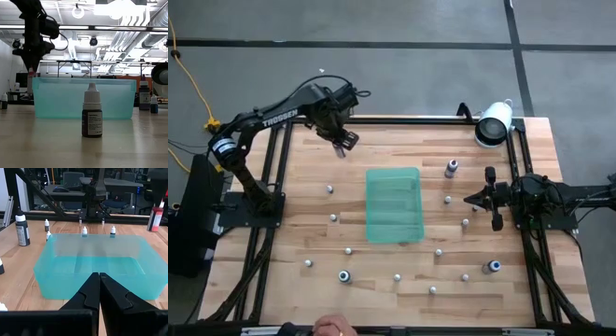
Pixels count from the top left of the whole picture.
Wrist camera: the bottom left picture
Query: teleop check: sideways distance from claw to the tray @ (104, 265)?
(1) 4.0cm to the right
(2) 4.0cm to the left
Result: 1
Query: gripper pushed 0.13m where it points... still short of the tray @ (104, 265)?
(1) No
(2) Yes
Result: 2
